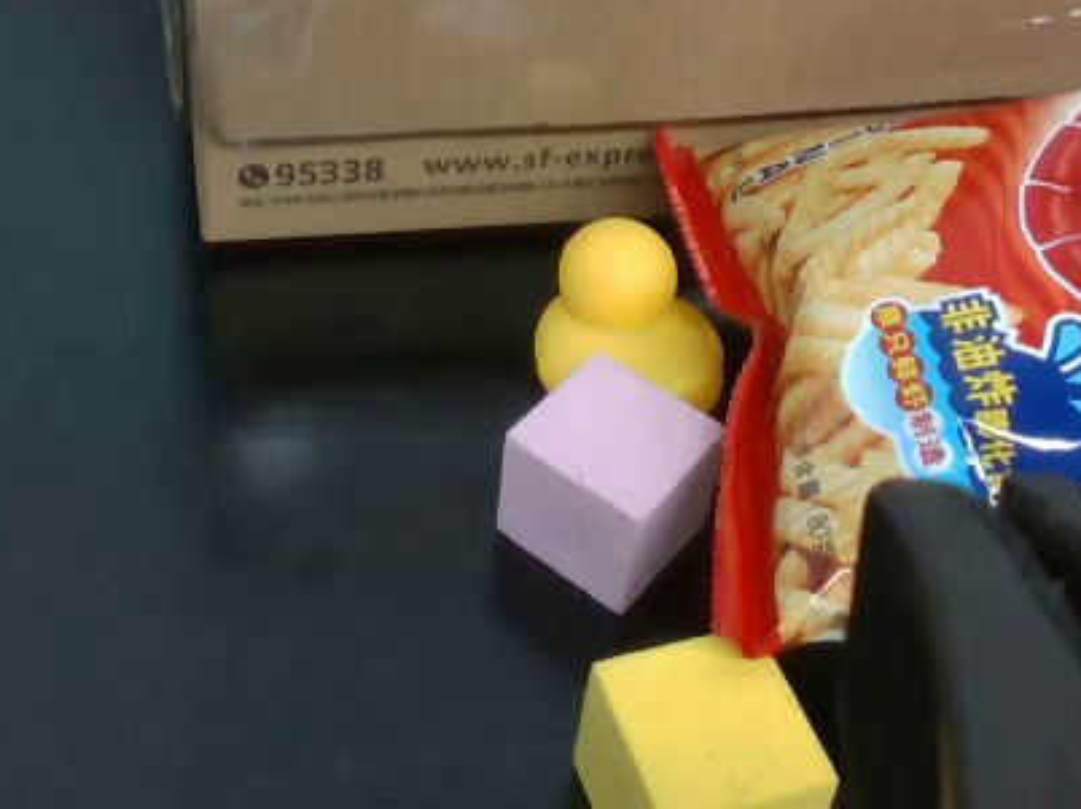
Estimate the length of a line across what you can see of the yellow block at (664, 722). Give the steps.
Physical size ~ 4.5 cm
Endpoints: (579, 722), (810, 722)
Apparent size = 810 - 579 = 231 px
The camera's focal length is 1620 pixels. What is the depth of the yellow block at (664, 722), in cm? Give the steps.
Distance from the camera = focal length * physical size / apparent size = 1620 * 4.5 / 231 = 31.6 cm
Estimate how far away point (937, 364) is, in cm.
33.9
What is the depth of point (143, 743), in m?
0.35
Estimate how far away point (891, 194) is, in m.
0.38
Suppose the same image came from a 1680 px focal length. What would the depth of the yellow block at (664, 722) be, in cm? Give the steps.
Distance from the camera = focal length * physical size / apparent size = 1680 * 4.5 / 231 = 32.7 cm
